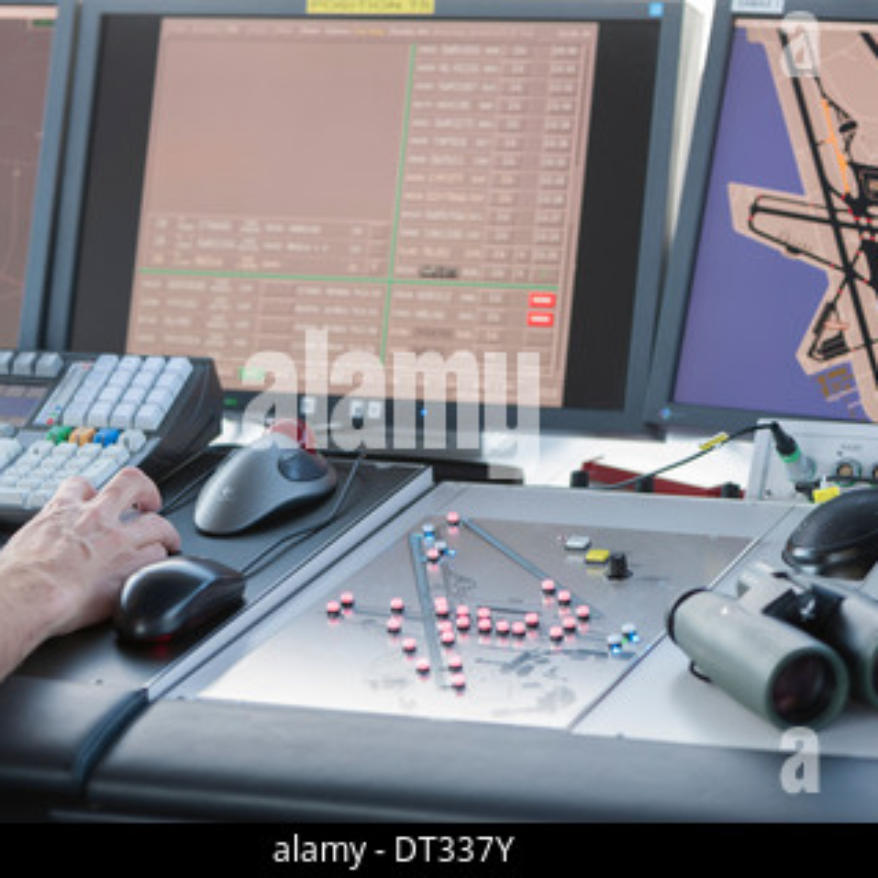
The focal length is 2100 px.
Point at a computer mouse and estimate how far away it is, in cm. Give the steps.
Pixel: (262, 485)
Opposite edges: (196, 516), (323, 458)
Span in the image = sqrt((323 - 196)^2 + (516 - 458)^2) = 140 px
Actual span: about 8.8 cm
Depth = focal length * actual span / span in the image = 2100 * 8.8 / 140 = 132.0 cm
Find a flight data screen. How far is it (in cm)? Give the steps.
Pixel: (364, 196)
Opposite edges: (144, 213), (584, 180)
Span in the image = sqrt((584 - 144)^2 + (213 - 180)^2) = 441 px
Actual span: about 32.9 cm
Depth = focal length * actual span / span in the image = 2100 * 32.9 / 441 = 156.7 cm
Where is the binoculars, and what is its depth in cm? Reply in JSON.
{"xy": [807, 648], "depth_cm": 101.4}
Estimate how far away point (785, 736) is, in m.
1.020
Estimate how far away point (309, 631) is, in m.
1.151
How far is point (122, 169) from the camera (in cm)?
161.3
